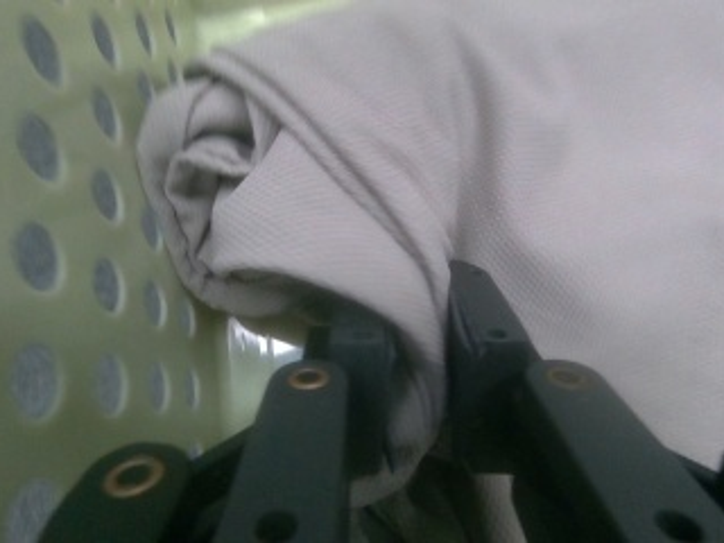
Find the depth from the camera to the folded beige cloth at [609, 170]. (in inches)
The camera is 4.3 inches from the folded beige cloth at [609, 170].
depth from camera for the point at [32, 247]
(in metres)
The depth is 0.059 metres.
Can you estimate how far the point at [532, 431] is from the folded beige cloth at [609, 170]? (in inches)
Just about 2.8 inches.
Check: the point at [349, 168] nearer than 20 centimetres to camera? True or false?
True
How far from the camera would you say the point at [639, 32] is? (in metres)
It's about 0.125 metres away.
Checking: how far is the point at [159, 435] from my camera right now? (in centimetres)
I'd say 8.4 centimetres.
